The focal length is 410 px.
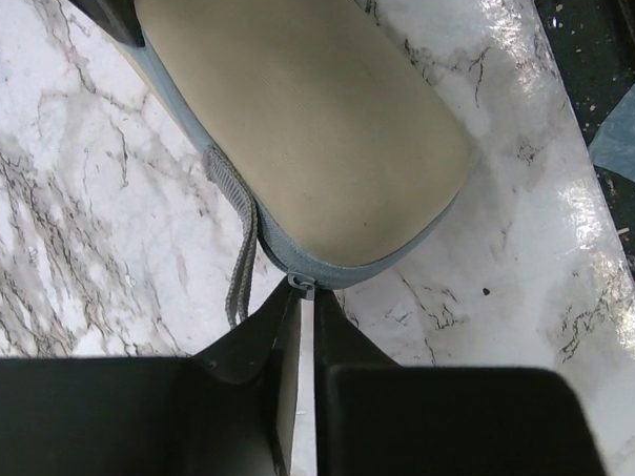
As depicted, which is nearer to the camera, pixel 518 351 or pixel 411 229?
pixel 411 229

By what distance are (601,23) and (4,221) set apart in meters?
0.308

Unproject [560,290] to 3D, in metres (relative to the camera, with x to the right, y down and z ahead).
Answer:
(0.094, 0.020, 0.156)

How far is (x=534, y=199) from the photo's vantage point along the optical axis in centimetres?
15.5

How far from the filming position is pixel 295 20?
11.8 centimetres

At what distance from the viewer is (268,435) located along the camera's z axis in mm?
73

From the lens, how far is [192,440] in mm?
42

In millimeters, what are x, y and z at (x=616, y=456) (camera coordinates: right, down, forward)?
(116, 85, 156)

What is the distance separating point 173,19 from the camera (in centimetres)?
12.1

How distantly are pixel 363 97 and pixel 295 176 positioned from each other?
29 millimetres

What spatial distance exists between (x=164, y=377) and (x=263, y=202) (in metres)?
0.084

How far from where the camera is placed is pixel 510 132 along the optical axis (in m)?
0.155

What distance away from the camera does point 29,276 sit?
0.240 m

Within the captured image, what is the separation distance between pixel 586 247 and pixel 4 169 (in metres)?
0.295

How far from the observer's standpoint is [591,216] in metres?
0.150

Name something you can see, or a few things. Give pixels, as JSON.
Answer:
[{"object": "grey loop strap", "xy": [247, 232]}]

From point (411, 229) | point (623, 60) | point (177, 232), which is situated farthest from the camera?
point (177, 232)

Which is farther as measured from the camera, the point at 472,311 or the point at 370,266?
the point at 472,311
